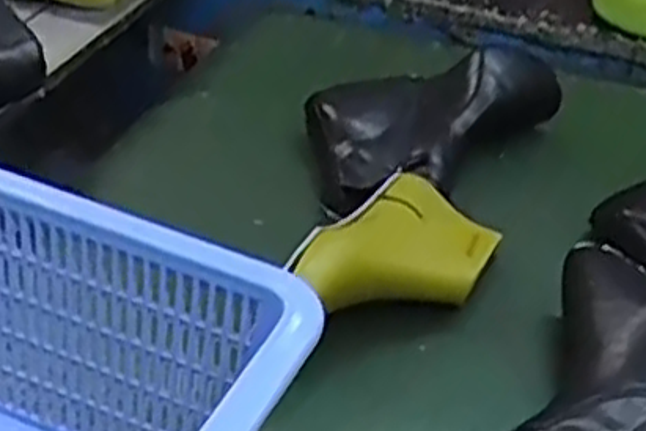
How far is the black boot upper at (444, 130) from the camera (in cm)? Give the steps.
Edges: (314, 160), (562, 94)
Real size ≈ 23.5 cm
Size in the image = √((562 - 314)² + (160 - 94)²) = 257 px
Focal length ≈ 1010 px
Depth = focal length · real size / size in the image = 1010 · 23.5 / 257 = 92.4 cm
